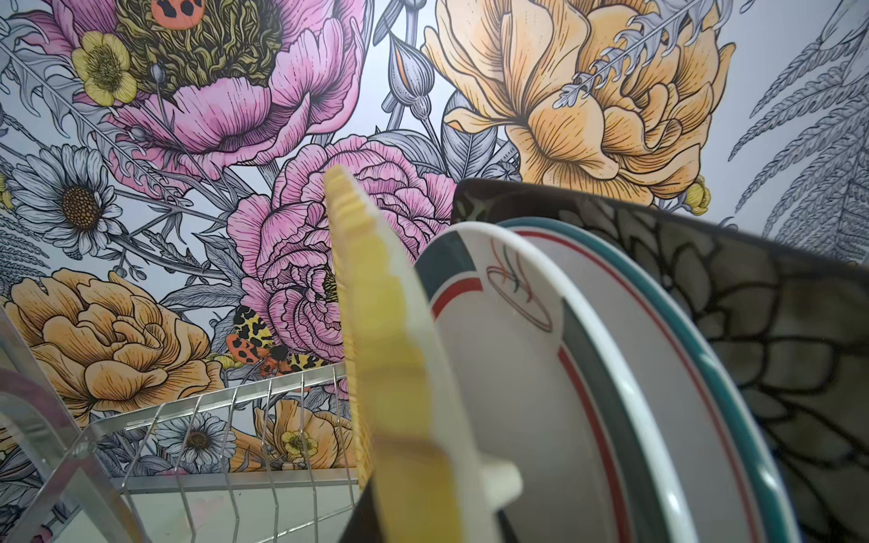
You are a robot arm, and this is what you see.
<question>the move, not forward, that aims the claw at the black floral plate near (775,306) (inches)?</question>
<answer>3.1 in to the right, 2.1 in up</answer>
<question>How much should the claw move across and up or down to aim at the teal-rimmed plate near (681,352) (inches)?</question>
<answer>2.6 in to the right, 1.6 in up</answer>
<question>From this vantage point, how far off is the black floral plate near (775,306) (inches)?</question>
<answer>approx. 2.7 in</answer>
